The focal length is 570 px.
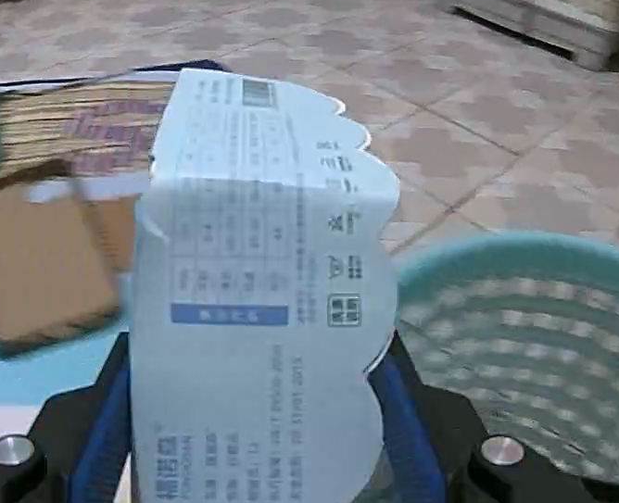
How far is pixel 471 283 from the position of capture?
296 mm

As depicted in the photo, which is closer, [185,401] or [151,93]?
[185,401]

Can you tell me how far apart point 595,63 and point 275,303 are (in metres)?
2.016

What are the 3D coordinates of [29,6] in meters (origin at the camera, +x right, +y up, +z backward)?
(-1.179, 1.028, -2.046)

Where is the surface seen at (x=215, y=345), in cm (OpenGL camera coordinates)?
(-1.8, -1.8, -10.7)

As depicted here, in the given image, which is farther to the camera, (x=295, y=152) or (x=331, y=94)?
(x=331, y=94)

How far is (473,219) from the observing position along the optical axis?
44.00 inches

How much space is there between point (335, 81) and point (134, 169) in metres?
1.269

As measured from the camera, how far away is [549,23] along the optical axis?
176.8 centimetres

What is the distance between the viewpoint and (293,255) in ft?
0.364

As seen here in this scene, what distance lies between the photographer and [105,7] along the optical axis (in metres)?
2.011

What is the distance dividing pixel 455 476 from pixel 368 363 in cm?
3.6

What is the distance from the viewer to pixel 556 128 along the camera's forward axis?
4.659 feet

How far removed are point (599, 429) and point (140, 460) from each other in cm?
33.2

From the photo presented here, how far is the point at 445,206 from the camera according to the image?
1146 mm

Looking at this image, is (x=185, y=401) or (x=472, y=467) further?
(x=185, y=401)

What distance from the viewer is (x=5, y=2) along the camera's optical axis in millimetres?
2100

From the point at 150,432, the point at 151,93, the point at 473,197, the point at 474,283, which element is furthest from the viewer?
the point at 473,197

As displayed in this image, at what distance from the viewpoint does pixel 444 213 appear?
112.9cm

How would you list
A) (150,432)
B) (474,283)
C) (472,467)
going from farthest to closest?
(474,283) > (150,432) > (472,467)

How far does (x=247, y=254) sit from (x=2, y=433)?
176 mm

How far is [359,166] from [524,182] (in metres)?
1.205

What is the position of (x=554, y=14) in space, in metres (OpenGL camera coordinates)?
(0.868, 0.791, -1.725)
